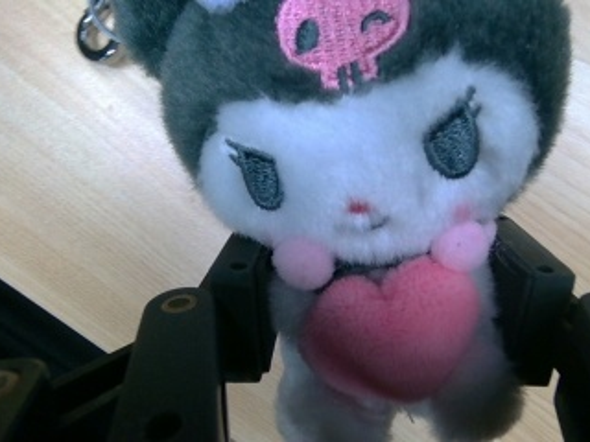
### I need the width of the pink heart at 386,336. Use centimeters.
2.5

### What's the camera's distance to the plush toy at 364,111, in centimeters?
5.6

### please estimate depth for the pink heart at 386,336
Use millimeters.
64

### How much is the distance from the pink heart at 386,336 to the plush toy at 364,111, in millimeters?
35

